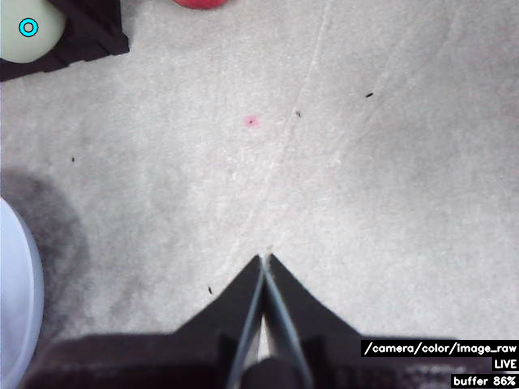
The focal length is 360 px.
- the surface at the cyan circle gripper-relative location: 15.8 centimeters left / 8.8 centimeters up / 15.2 centimeters forward
